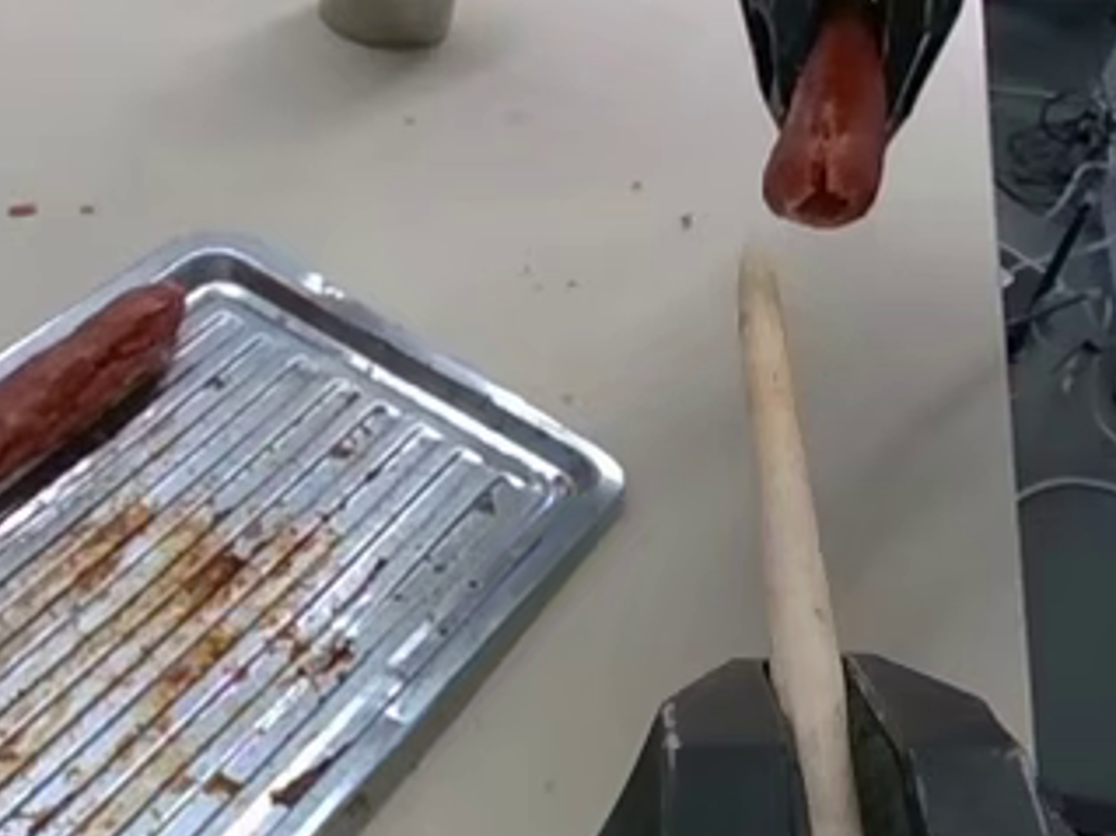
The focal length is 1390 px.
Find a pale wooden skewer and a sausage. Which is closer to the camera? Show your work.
Pale wooden skewer: pixel (802, 641), depth ≈ 10.2 cm
Sausage: pixel (120, 348), depth ≈ 32.9 cm
Comparison: 10.2 < 32.9
Closer: pale wooden skewer
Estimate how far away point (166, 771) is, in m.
0.274
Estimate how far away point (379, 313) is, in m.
0.369
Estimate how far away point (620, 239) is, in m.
0.430
